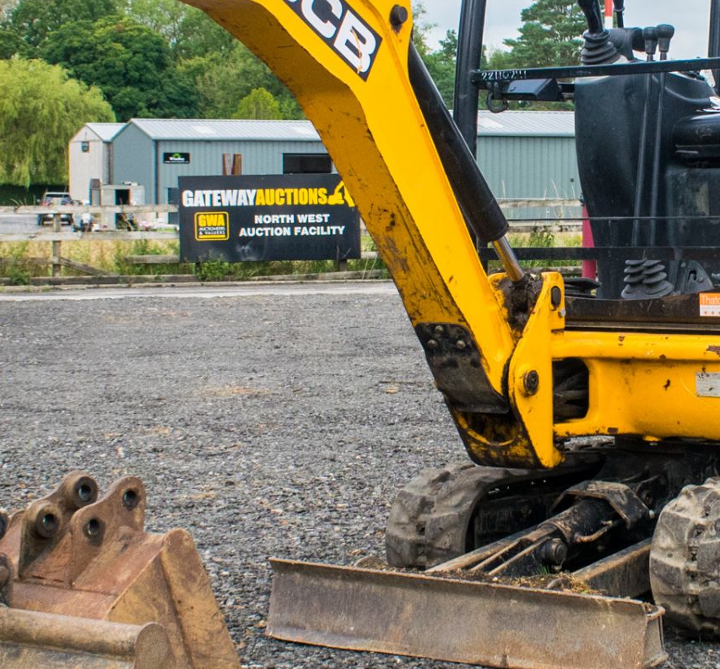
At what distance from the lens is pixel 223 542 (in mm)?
7089

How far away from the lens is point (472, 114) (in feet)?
20.4

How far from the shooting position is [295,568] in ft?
18.1

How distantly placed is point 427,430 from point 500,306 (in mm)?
4697

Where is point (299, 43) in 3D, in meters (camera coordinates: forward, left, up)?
(4.78, 0.17, 0.83)

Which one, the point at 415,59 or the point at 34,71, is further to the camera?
the point at 34,71

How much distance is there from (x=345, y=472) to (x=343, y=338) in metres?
6.87

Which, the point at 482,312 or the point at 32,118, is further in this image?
the point at 32,118

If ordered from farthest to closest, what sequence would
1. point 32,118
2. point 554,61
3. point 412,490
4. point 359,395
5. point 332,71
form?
point 32,118 > point 554,61 > point 359,395 > point 412,490 > point 332,71

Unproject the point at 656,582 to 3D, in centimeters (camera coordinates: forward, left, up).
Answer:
(531, -92, -77)

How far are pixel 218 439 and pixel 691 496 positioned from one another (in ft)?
15.7

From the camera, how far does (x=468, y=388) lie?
5.50 m

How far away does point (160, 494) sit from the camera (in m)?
8.19

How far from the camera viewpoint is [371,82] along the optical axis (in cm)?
501

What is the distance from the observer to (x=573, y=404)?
19.0 ft

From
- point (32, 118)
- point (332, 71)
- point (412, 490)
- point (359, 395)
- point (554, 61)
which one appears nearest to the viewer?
point (332, 71)

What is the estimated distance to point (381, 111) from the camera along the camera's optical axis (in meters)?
5.04

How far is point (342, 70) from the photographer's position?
4898mm

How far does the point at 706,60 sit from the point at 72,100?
70.9 meters

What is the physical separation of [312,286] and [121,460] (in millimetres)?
13028

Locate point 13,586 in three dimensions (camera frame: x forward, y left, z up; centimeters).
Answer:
(426, 86, -62)

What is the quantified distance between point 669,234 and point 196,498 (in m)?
3.06

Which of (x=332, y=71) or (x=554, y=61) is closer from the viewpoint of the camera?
(x=332, y=71)
